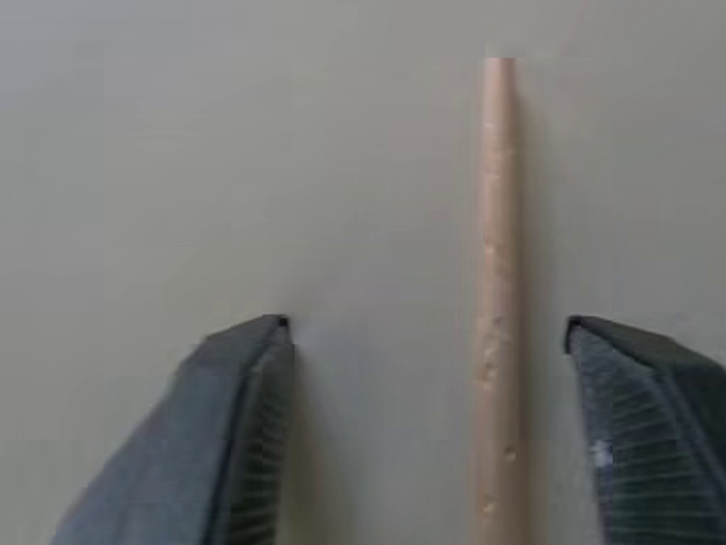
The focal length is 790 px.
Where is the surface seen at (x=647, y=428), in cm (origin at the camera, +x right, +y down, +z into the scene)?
(2.8, 1.6, 7.9)

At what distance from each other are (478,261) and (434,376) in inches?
0.71

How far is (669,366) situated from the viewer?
0.079 m

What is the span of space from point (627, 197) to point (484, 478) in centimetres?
4.7

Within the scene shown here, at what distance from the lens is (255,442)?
7.6cm

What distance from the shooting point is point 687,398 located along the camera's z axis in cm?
7.4

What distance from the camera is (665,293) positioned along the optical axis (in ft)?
0.359

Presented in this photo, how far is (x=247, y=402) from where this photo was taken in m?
0.076

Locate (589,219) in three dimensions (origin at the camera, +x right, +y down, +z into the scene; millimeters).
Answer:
(32, -8, 113)

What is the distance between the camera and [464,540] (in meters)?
0.095

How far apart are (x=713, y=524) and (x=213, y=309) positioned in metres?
0.065

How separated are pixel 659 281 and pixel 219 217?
6.2 centimetres

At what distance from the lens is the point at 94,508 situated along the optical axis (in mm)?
65

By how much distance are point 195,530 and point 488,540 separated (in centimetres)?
4.4

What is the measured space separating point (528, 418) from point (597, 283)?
0.022 m

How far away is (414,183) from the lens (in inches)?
4.51

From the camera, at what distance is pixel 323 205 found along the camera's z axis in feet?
0.368

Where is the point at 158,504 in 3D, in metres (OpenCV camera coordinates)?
(-0.017, 0.019, 0.065)
